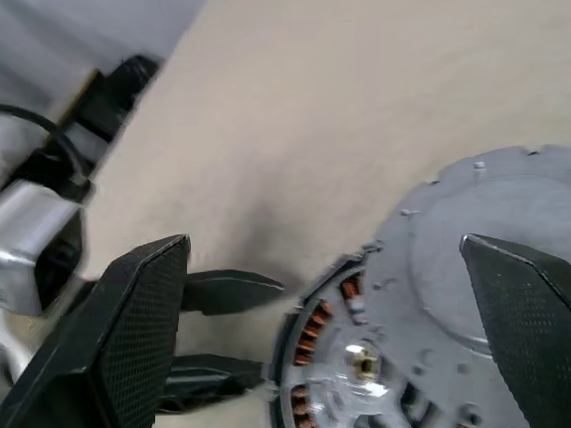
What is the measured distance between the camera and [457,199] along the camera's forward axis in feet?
0.38

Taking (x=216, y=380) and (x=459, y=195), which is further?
(x=216, y=380)

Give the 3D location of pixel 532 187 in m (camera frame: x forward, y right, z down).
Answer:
(0.107, 0.067, -0.007)

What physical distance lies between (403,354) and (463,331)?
1.7cm

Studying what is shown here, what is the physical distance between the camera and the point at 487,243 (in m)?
0.09

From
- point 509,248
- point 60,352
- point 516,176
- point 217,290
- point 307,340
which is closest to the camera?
point 60,352

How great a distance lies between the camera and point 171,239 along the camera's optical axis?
0.305 feet

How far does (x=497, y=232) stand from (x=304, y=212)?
12.5cm

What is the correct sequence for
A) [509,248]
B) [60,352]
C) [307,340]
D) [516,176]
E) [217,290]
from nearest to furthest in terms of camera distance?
[60,352] < [509,248] < [516,176] < [307,340] < [217,290]

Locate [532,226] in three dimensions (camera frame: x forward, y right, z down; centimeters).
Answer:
(10.2, 6.3, 0.3)

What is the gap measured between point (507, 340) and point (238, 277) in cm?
12.6

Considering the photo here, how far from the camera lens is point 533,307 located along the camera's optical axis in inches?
2.85

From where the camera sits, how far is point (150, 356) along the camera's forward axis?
71mm

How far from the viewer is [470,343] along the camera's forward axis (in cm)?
10.1

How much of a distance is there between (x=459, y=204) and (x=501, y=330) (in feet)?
0.14

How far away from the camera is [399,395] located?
0.378ft

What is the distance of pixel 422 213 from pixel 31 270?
13.6 cm

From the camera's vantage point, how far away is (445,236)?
111 millimetres

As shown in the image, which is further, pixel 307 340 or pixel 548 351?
pixel 307 340

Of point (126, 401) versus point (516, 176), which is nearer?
point (126, 401)

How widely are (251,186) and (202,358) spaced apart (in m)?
0.14

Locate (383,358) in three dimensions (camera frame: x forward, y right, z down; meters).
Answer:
(0.121, 0.030, 0.044)

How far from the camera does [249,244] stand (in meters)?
0.24
